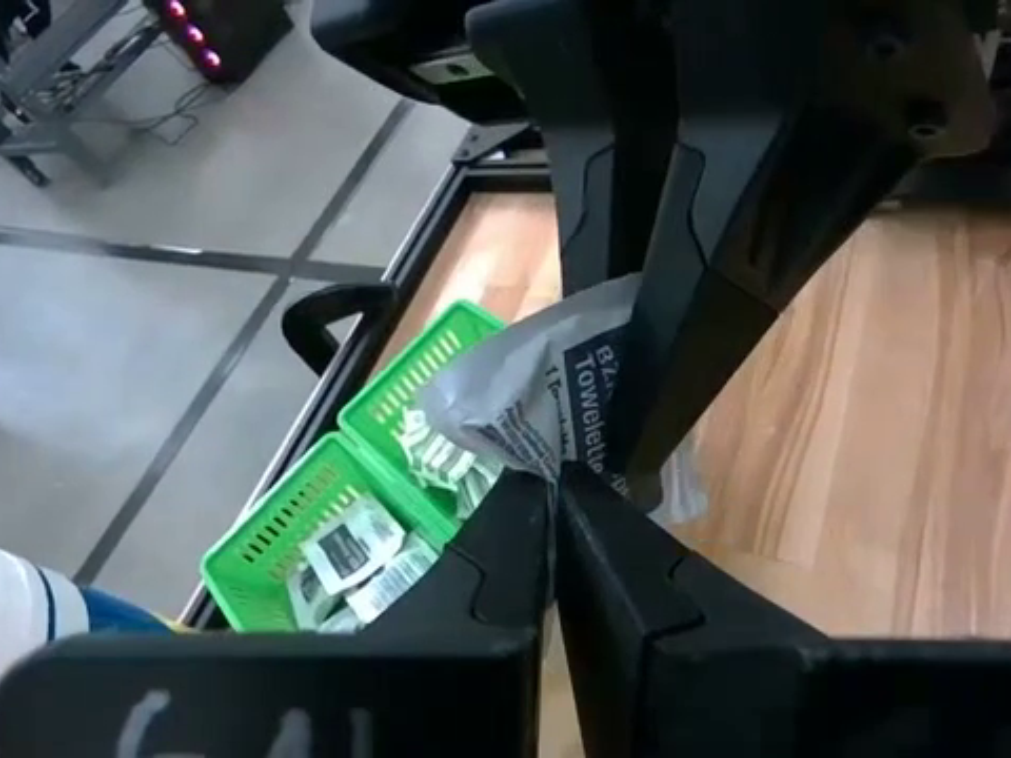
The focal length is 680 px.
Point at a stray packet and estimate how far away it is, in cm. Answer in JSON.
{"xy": [352, 546], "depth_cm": 40.7}
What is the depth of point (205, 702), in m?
0.034
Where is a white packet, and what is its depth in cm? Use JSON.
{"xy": [314, 603], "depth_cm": 40.5}
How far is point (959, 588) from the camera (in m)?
0.303
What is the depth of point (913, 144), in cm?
11.1
